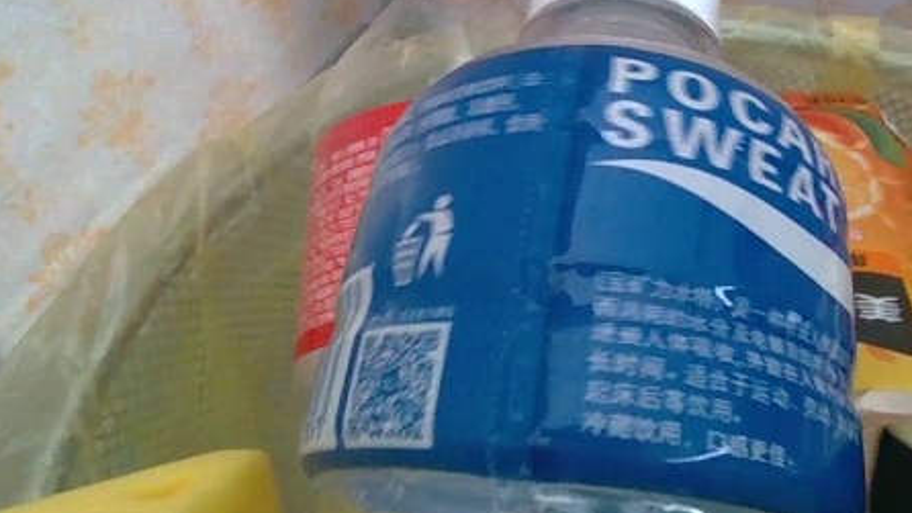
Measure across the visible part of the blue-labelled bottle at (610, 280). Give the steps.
True size ≈ 5.8 cm
Opposite edges: (346, 280), (849, 280)
Size in the image = 849 − 346 = 503 px
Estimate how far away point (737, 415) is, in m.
0.07
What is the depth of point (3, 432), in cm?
13.0
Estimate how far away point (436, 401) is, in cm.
7.3
